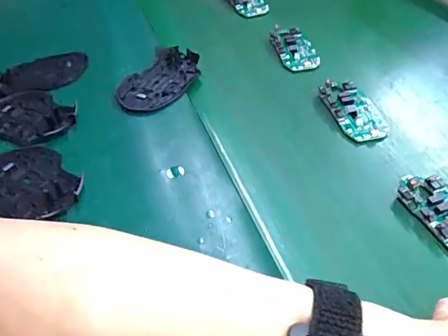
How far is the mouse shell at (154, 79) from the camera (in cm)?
48.2
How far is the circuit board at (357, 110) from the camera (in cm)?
43.3
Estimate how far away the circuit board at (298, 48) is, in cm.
51.9
